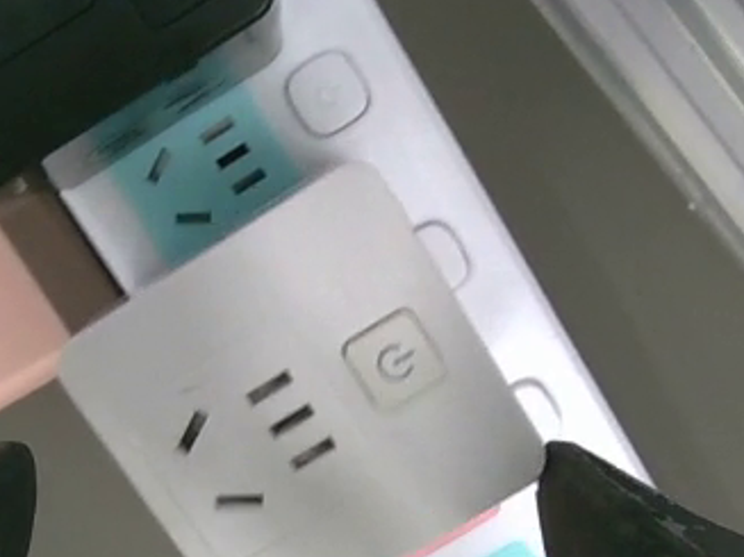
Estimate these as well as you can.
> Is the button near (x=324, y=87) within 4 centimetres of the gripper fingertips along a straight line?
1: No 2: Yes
1
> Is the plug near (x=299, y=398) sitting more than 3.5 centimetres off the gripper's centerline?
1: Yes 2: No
2
